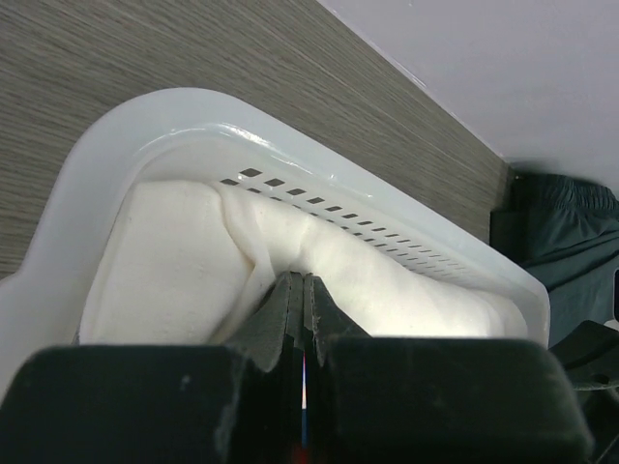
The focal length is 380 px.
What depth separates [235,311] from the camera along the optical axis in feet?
0.395

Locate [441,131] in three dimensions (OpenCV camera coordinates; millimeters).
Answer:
(130, -101, 374)

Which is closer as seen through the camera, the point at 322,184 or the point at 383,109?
the point at 322,184

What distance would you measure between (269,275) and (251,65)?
156 millimetres

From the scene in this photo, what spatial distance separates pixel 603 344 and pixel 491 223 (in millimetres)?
244

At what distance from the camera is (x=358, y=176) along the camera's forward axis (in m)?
0.149

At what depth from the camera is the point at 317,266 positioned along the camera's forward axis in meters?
0.157

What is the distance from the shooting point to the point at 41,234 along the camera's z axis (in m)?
0.083

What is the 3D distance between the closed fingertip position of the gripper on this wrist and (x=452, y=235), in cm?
9.3

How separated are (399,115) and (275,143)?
0.780 ft

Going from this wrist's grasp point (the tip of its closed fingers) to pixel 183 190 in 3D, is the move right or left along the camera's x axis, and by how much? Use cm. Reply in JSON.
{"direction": "left", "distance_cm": 3.6}

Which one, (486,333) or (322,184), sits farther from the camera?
(486,333)

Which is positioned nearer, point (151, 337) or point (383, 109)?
point (151, 337)

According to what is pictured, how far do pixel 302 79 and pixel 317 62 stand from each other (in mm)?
20

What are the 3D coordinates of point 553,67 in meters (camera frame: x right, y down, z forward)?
(0.179, -0.123, 0.276)

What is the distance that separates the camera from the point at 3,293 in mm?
79

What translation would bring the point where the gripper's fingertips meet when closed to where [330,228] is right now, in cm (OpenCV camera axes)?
(1.2, -2.1, 1.9)

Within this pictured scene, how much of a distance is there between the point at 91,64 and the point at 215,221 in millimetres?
117

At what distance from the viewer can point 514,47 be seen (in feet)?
0.867

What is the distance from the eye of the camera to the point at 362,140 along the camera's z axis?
0.300 meters

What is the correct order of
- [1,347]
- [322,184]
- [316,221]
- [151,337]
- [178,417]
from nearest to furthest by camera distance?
[178,417] → [1,347] → [151,337] → [322,184] → [316,221]

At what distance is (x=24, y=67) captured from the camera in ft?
0.524

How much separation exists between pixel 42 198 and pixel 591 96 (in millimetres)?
381

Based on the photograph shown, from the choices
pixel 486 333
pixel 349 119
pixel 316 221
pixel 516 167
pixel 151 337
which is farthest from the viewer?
pixel 516 167

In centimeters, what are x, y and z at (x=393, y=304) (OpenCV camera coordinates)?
(3.9, 3.4, 18.0)

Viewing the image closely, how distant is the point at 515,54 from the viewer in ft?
0.888

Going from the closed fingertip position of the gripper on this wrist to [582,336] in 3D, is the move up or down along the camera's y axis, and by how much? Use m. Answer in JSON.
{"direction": "down", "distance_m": 0.048}
